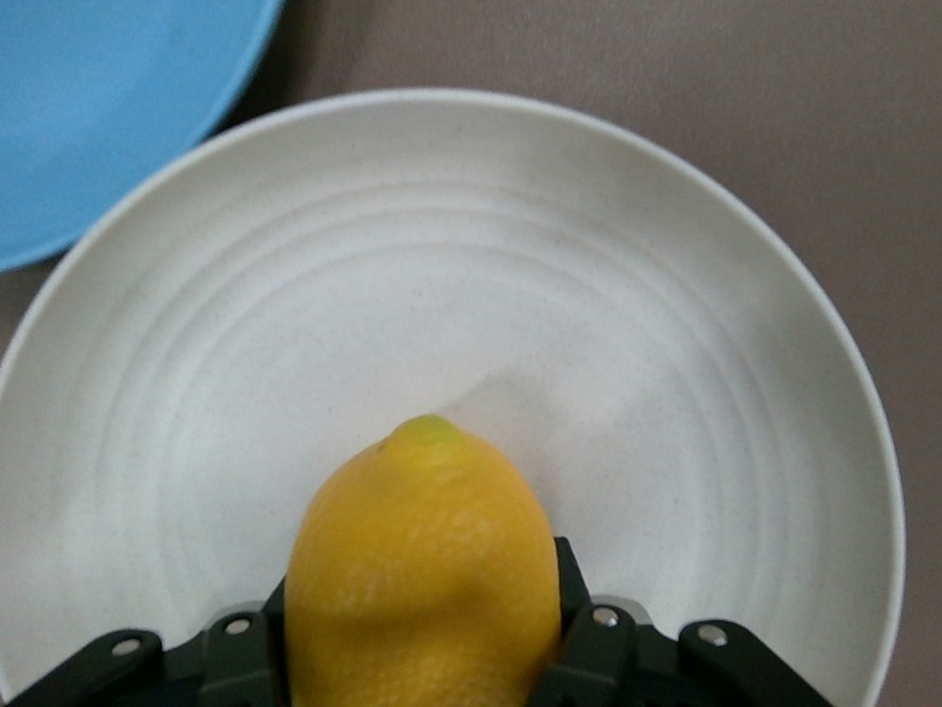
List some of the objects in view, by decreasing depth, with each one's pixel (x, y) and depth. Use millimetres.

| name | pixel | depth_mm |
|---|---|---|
| white plate | [682, 401] | 149 |
| blue plate | [97, 96] | 142 |

